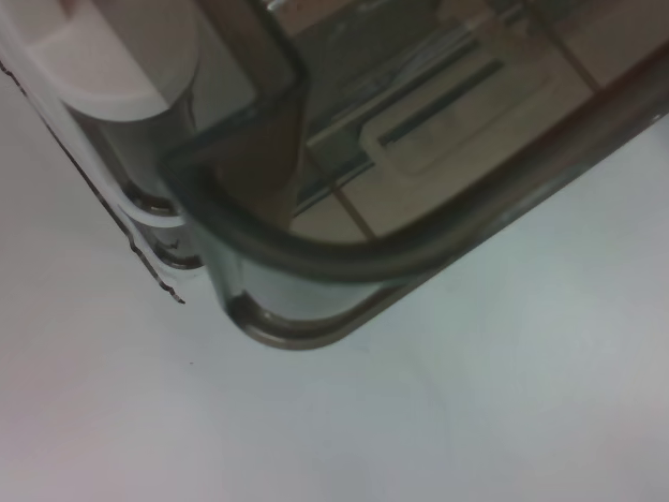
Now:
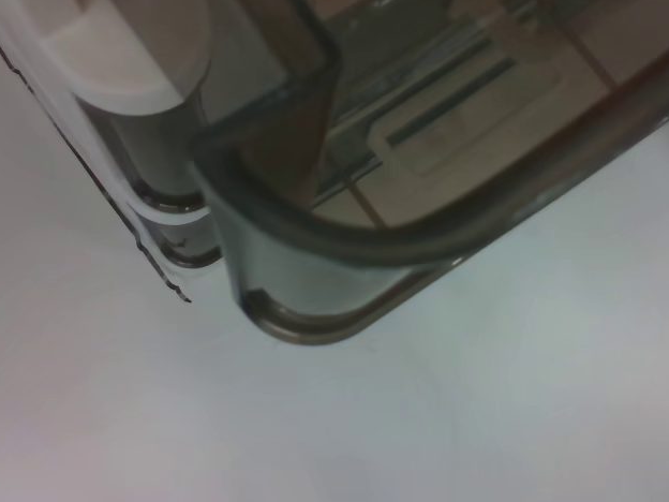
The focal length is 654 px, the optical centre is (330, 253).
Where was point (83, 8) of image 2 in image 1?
[69, 15]
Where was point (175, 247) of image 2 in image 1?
[168, 248]
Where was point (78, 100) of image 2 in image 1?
[67, 106]
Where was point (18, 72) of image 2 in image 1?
[11, 74]
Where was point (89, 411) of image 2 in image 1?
[84, 412]
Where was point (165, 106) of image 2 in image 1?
[152, 112]
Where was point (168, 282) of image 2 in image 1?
[162, 283]
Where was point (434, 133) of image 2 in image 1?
[426, 133]
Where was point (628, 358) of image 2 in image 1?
[621, 356]
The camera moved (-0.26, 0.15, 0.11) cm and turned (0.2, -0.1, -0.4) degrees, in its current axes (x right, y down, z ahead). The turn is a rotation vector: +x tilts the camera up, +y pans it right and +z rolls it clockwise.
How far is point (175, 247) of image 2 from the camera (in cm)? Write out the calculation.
In image 1: (168, 248)
Lens distortion: small
With the camera's turn undone = (168, 248) rotated by (-0.2, 0.1, 0.4) degrees = (169, 249)
Shift in x = 169 - 175 = -6 px, too small to triangulate
Estimated depth ≈ 30.1 cm
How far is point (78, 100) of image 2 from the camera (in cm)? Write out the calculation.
In image 1: (67, 106)
Lens distortion: small
With the camera's turn undone = (67, 106) rotated by (-0.2, 0.1, 0.4) degrees = (70, 107)
Shift in x = 70 - 78 = -8 px, too small to triangulate
Estimated depth ≈ 15.7 cm
